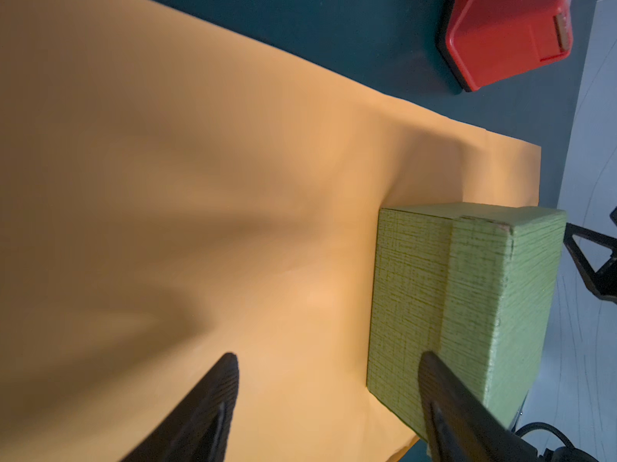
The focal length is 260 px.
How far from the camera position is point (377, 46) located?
13.7 centimetres

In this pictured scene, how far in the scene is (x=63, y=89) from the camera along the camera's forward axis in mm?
76

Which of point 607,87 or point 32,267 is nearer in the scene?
point 32,267

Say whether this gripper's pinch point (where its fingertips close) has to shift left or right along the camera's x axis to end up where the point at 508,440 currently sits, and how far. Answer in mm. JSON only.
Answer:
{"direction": "right", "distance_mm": 38}

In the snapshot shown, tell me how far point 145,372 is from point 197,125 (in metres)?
0.086

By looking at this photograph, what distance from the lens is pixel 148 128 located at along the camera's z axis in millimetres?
88

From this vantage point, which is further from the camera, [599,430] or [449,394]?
[599,430]

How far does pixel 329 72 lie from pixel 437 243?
9.7 centimetres

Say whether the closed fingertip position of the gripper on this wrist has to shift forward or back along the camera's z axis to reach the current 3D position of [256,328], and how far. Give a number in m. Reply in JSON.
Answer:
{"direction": "forward", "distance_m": 0.030}

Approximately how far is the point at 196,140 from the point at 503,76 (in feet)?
0.700

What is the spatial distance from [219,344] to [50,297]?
57 mm

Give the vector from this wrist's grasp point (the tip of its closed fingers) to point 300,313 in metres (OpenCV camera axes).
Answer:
(-0.010, -0.007, 0.043)

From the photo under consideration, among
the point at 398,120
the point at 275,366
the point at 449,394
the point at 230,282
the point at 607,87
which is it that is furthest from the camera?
the point at 607,87

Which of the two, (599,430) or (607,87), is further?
(599,430)

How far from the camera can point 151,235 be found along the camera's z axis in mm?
94

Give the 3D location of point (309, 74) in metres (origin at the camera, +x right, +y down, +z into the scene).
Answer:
(0.001, -0.067, 0.117)

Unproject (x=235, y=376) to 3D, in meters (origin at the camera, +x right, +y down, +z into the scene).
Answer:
(-0.025, 0.048, 0.096)

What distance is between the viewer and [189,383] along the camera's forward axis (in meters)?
0.112

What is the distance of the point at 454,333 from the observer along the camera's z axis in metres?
0.127

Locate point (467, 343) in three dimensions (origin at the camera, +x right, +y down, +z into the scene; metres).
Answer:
(0.078, 0.051, 0.122)

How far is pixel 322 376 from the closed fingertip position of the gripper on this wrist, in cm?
6.9

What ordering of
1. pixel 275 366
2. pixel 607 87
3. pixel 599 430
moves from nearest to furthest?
1. pixel 275 366
2. pixel 607 87
3. pixel 599 430

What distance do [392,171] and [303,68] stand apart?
80 millimetres

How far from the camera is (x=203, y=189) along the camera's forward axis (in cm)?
10.1

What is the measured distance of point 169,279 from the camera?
0.100 m

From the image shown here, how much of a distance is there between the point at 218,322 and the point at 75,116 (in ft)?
0.265

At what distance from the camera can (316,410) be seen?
0.158 meters
